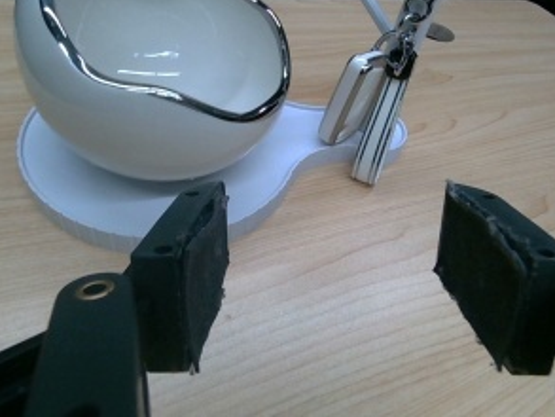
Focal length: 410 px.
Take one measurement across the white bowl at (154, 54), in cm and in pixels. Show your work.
Physical size ~ 12.8 cm
Opposite edges: (23, 71), (288, 71)
Apparent size = 288 - 23 = 265 px
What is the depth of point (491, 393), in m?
0.202
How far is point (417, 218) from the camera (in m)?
0.273
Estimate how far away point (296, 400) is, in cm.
18.4
